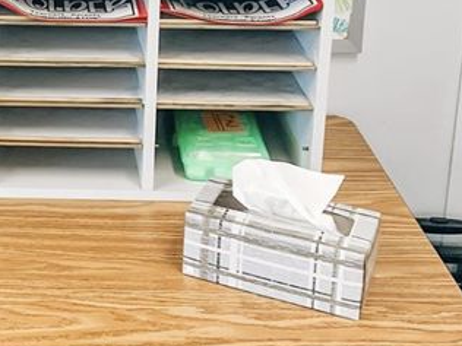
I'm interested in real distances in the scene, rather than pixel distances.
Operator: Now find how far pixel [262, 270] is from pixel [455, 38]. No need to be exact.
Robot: roughly 0.7 metres
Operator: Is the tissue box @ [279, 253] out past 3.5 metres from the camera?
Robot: no
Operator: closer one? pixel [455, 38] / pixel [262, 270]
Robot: pixel [262, 270]
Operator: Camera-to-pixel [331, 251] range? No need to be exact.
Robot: roughly 2.0 metres
